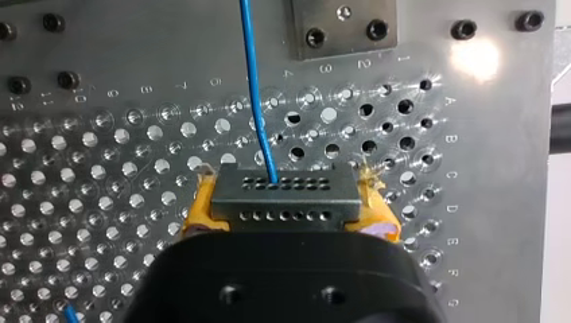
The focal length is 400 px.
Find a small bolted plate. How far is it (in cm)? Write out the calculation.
Position in the image: (341, 27)
Endpoints: (295, 30), (396, 30)
Apparent size = 396 − 295 = 101 px
Real size ≈ 5.1 cm
Depth = focal length × real size / apparent size = 400 × 5.1 / 101 = 20.2 cm
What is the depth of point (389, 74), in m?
0.21
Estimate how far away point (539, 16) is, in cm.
19.6
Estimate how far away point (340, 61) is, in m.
0.21
